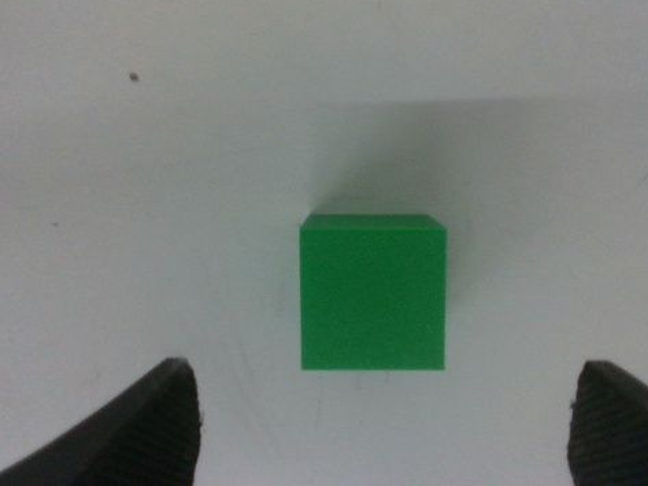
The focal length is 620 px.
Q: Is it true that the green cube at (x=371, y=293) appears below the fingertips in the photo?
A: no
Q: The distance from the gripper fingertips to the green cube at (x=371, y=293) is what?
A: roughly 8.5 cm
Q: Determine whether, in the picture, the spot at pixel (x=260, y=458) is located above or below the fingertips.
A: below
